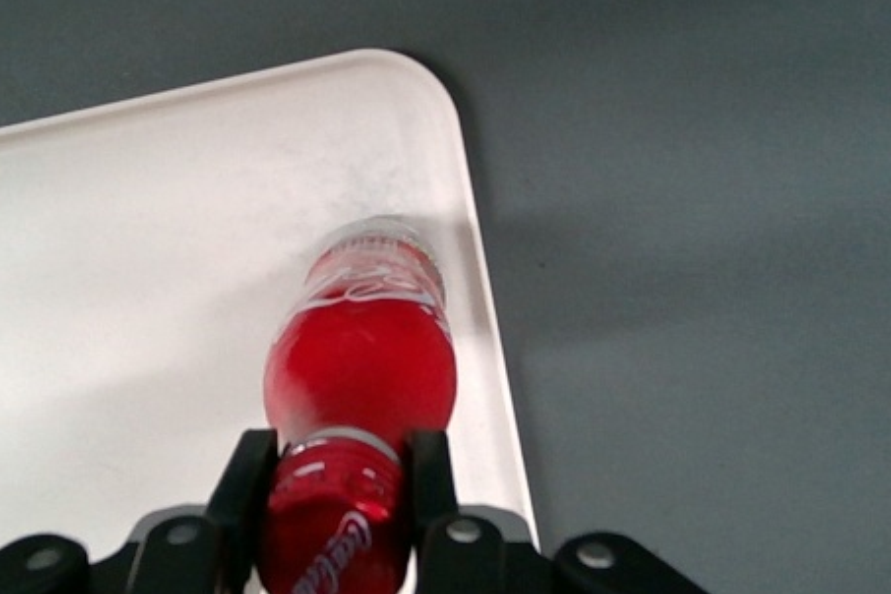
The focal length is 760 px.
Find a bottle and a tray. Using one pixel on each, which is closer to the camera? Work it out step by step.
Bottle: pixel (360, 360), depth ≈ 18.0 cm
Tray: pixel (10, 325), depth ≈ 31.9 cm
Depths: 18.0 < 31.9
Closer to the camera: bottle
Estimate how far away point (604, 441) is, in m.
0.320
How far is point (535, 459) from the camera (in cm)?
32.2
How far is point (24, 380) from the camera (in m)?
0.323
